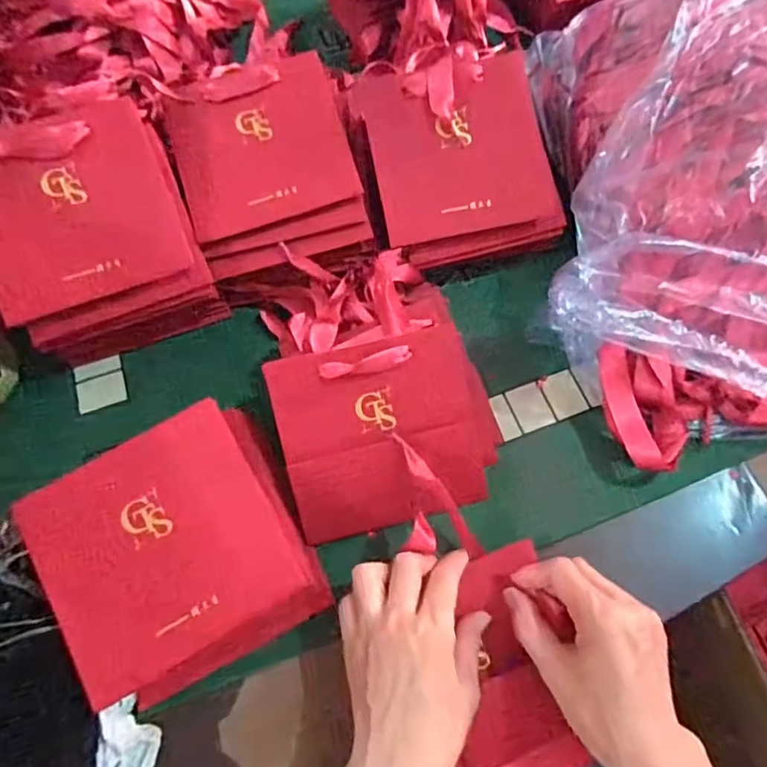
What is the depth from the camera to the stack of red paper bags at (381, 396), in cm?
43.3
